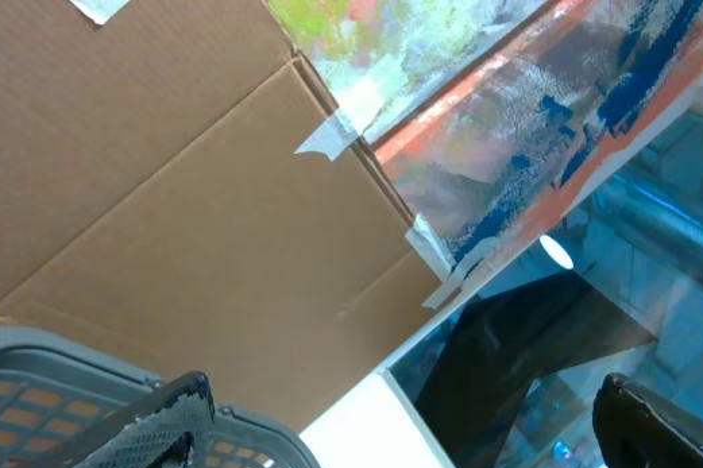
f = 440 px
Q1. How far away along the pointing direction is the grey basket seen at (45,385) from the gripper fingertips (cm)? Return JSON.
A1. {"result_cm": 20.0}

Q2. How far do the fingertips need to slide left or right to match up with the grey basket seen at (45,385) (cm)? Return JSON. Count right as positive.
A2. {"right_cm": -29.6}

